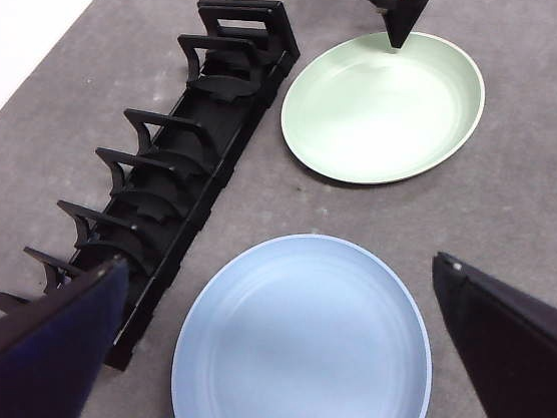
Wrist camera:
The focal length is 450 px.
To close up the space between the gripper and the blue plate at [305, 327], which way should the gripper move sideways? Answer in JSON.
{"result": "right"}
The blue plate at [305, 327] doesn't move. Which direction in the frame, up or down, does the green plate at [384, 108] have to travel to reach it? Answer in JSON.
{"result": "down"}
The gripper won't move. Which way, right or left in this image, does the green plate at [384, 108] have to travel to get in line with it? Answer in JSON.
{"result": "left"}
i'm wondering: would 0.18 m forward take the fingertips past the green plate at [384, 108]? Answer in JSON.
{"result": false}
